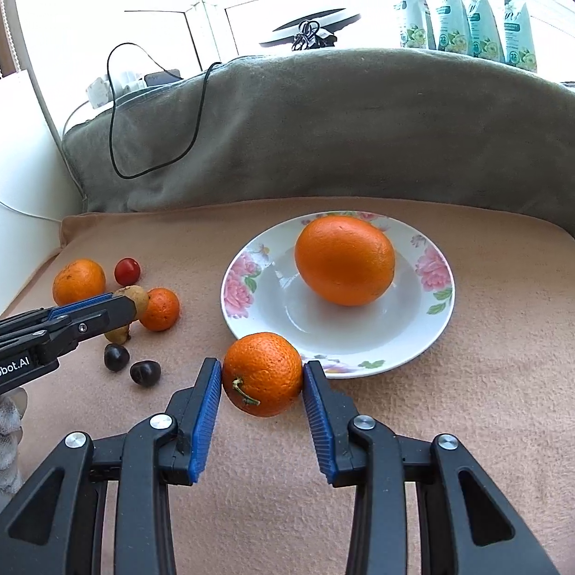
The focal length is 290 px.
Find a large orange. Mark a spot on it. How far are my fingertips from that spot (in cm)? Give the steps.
Where the fingertips would meet: pixel (260, 374), depth ≈ 12.9 cm
Large orange: pixel (343, 255), depth ≈ 18.1 cm
Forward = object depth - fingertip depth = 18.1 - 12.9 = 5.2 cm
Right of the fingertips ≈ 5.5 cm
Down from the fingertips ≈ -6.2 cm
Straight-line distance = √(forward² + right² + down²) = √(5.2² + 5.5² + (-6.2)²) = 9.8 cm
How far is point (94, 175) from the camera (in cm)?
42.3
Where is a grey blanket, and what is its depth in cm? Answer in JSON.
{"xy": [400, 123], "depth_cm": 22.2}
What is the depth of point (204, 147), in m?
0.311
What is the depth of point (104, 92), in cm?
30.9
